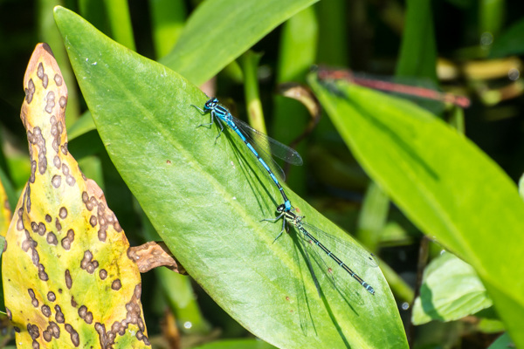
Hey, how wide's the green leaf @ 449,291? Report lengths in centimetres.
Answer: roughly 1.6 centimetres
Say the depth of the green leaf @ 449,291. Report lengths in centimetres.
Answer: It's roughly 20.0 centimetres from the lens.
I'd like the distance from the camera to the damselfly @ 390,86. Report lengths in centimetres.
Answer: Maybe 19.6 centimetres.
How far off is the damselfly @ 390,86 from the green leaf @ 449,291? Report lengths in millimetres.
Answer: It comes to 52 millimetres.
